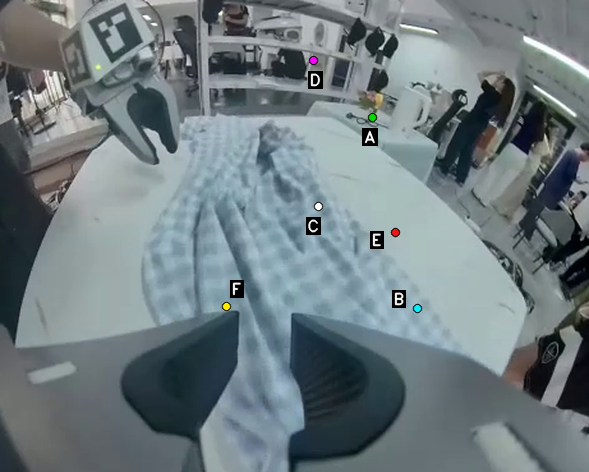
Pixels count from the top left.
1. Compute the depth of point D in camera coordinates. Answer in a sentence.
The depth is 339.8 cm.
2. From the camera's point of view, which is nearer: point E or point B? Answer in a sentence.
Point B is in front.
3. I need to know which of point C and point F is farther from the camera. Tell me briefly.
Point C.
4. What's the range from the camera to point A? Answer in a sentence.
Point A sits about 104.5 cm away.
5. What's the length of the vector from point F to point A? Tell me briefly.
Close to 131.5 cm.
